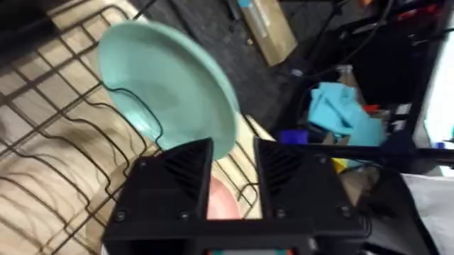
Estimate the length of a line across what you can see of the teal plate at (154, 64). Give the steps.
Real size: about 16.2 cm
Opposite edges: (117, 24), (229, 150)
Size in the image = sqrt((229 - 117)^2 + (150 - 24)^2) = 169 px
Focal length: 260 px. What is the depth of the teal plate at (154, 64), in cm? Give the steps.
Distance = focal length * real size / size in the image = 260 * 16.2 / 169 = 24.9 cm
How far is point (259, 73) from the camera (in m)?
1.70
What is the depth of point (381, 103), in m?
1.92
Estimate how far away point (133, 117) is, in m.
0.33
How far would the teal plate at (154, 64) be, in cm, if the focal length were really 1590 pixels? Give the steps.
Distance = focal length * real size / size in the image = 1590 * 16.2 / 169 = 152.4 cm
